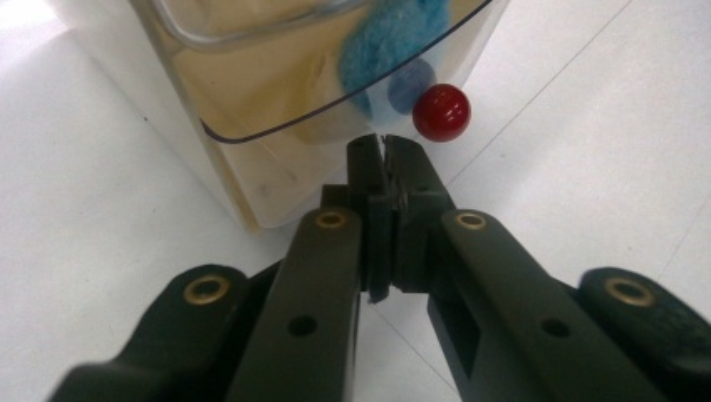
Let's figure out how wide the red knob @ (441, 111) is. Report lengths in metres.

0.018 m.

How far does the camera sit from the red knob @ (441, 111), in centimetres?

10.6 cm.

